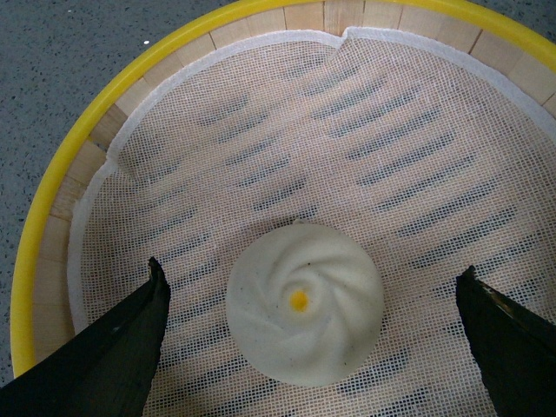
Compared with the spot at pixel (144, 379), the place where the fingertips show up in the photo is higher.
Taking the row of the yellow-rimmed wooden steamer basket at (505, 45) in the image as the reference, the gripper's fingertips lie below it.
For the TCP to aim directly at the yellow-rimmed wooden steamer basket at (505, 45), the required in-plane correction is 8 cm to the right and 6 cm up.
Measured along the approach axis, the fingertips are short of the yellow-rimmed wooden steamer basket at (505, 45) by 7 cm.
